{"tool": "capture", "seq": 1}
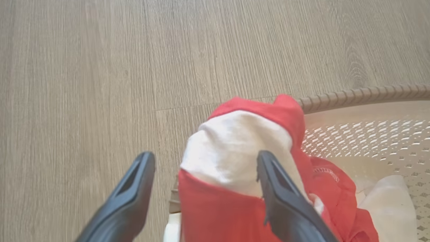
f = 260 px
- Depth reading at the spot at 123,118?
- ~331 mm.
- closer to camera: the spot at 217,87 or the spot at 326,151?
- The spot at 326,151.
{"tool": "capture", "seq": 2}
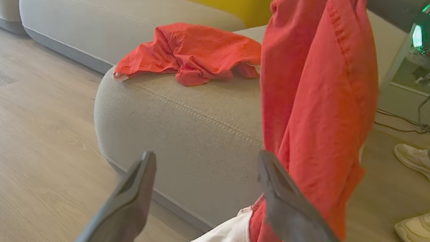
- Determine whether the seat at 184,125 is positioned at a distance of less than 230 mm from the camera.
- No.
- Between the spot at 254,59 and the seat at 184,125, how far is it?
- ~182 mm.
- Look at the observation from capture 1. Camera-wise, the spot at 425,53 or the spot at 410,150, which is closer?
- The spot at 410,150.
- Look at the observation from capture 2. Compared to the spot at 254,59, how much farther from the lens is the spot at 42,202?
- ~148 mm.
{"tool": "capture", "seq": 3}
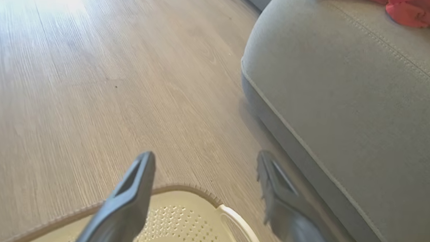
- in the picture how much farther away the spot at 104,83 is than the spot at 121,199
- ~552 mm.
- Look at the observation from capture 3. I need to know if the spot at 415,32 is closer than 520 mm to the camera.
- Yes.
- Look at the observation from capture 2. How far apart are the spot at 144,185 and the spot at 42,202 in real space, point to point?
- ~713 mm.
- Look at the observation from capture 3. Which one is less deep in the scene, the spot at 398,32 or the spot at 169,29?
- The spot at 398,32.
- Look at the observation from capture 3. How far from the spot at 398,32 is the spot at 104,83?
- ~603 mm.
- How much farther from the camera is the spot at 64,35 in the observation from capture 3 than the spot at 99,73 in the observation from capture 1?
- 361 mm.
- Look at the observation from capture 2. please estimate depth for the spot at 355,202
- ~825 mm.
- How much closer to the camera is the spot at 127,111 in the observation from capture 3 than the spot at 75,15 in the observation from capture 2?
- 557 mm.
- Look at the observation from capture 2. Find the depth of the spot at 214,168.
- ~466 mm.
